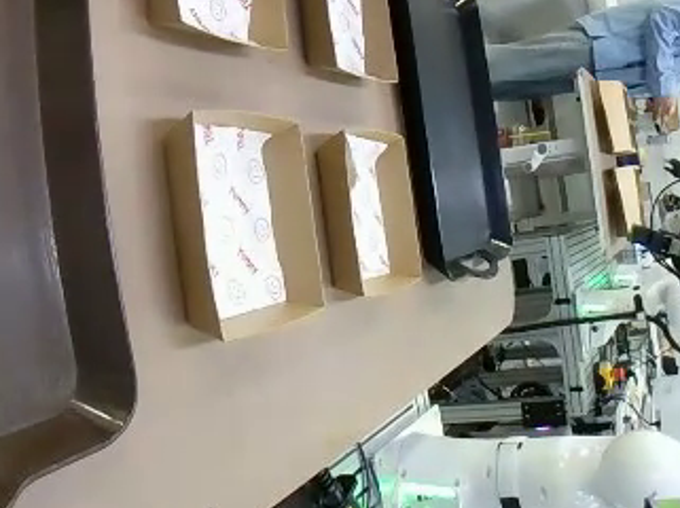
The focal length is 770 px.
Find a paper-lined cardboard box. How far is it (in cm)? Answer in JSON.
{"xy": [200, 191], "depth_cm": 44.4}
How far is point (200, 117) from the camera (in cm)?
47.0
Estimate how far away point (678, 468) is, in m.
0.930
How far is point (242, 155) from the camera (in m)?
0.540
